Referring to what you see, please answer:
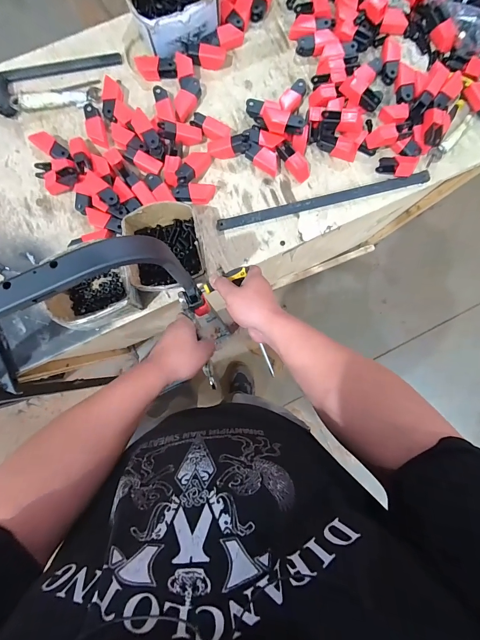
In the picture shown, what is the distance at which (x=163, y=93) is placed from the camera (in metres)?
0.645

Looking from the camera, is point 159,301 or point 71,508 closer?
point 71,508

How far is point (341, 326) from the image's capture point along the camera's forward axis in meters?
1.518

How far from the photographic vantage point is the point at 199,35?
64.2 centimetres

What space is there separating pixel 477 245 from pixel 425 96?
4.079 ft

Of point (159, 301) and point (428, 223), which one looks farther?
point (428, 223)

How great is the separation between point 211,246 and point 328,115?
1.206 feet

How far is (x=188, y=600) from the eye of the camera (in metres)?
0.207

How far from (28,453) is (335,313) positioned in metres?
1.380

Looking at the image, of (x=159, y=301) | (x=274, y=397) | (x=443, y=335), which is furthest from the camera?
(x=443, y=335)

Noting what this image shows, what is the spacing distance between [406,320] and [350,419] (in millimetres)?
1374

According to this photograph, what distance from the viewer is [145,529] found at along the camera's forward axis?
252 mm

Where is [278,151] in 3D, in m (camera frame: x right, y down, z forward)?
(0.082, -0.359, 0.643)

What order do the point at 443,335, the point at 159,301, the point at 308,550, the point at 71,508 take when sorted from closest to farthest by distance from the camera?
1. the point at 308,550
2. the point at 71,508
3. the point at 159,301
4. the point at 443,335

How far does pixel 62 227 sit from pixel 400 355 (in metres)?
1.681

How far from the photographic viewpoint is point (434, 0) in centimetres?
68.5

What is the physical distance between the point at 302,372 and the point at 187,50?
0.728 meters

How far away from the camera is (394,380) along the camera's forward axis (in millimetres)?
344

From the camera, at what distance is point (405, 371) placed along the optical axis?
1657 mm

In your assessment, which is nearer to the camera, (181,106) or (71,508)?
(71,508)

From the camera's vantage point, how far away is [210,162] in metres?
0.658

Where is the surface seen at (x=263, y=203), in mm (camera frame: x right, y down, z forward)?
(52, -254, 658)

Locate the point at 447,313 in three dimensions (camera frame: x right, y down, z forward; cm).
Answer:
(110.4, -3.9, 160.9)
